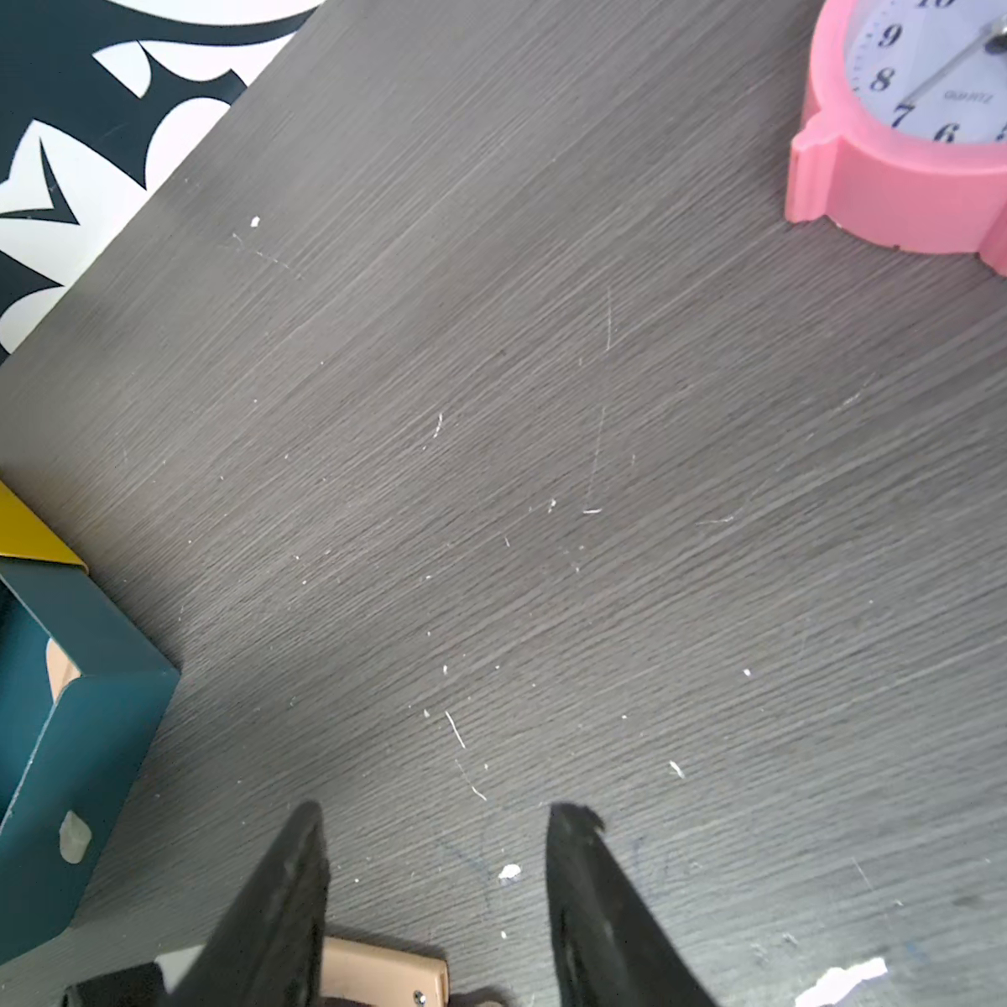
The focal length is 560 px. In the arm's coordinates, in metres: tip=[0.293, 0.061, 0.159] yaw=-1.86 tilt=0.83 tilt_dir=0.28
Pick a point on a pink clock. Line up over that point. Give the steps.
Pink clock: at (984, 113)
Spot straight below the gripper: (649, 722)
Gap right in the picture ≈ 0.114 m
Gap up in the picture ≈ 0.171 m
Picture right, in the arm's axes = (cos(yaw), sin(yaw)) = (cos(-1.86), sin(-1.86)) = (-0.285, -0.958)
Picture up, in the arm's axes = (-sin(yaw), cos(yaw)) = (0.958, -0.285)
Move = gap right * picture right + gap up * picture up = 0.114 * (-0.285, -0.958) + 0.171 * (0.958, -0.285) = (0.131, -0.158) m
Goal = tip + move = (0.293, 0.061) + (0.131, -0.158) = (0.424, -0.097) m
Distance to move = sqrt(0.131^2 + (-0.158)^2) = 0.205 m
Lined up before moving (within 0.02 m)? 0.205 >= 0.02, so no
